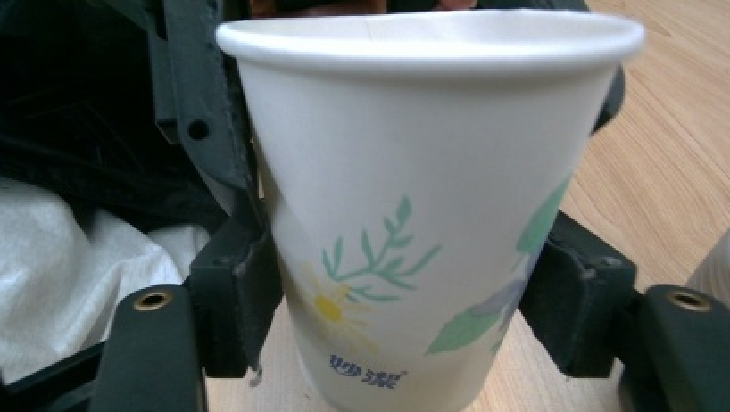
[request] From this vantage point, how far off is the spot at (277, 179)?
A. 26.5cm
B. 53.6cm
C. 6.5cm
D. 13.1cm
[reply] C.
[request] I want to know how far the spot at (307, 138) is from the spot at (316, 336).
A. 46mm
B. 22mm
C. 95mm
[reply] A.
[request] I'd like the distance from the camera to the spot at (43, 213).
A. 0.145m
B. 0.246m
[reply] B.
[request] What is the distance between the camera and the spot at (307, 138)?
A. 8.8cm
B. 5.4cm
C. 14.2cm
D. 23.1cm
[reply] B.
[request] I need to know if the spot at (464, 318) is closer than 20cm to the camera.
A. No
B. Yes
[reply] B.
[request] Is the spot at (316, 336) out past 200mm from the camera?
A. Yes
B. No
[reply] B.
